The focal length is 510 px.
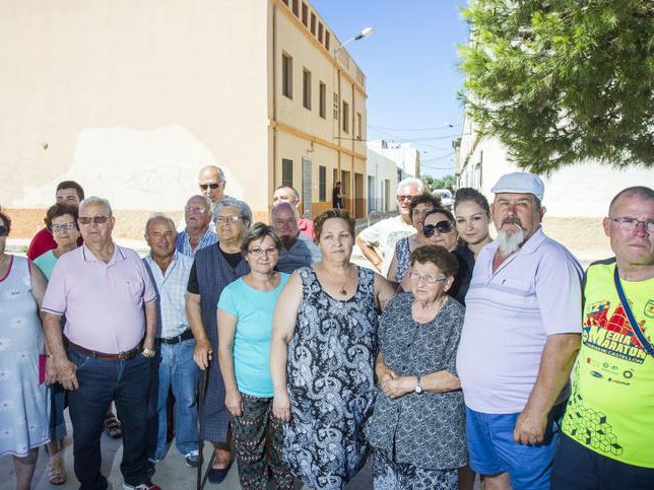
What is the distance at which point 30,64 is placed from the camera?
14388 mm

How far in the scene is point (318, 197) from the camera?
19.4 metres

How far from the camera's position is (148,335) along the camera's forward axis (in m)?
3.08

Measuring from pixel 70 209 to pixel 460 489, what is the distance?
3.07m

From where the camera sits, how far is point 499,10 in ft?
15.1

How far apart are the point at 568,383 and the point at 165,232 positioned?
2533 millimetres

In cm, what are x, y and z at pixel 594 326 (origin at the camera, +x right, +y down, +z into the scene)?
(109, 33, 213)

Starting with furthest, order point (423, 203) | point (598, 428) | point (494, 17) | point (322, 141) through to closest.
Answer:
point (322, 141)
point (494, 17)
point (423, 203)
point (598, 428)

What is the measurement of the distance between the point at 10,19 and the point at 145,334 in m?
15.6

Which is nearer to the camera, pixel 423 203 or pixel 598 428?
pixel 598 428

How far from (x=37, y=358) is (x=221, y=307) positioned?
3.49 feet

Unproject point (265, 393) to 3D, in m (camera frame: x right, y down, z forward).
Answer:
(-0.34, 0.82, 2.81)

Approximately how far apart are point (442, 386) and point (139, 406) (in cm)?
182

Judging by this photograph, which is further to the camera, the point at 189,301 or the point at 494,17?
the point at 494,17

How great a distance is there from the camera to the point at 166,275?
349 centimetres

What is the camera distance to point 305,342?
8.36ft

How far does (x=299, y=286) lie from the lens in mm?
2576

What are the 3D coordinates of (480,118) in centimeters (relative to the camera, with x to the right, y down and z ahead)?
(150, -125, 508)

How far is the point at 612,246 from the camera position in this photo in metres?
2.12

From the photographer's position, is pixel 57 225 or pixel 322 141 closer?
pixel 57 225

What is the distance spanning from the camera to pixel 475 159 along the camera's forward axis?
2695cm

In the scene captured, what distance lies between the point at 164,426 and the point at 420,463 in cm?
195

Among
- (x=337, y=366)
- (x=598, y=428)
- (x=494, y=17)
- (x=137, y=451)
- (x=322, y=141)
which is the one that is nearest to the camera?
(x=598, y=428)
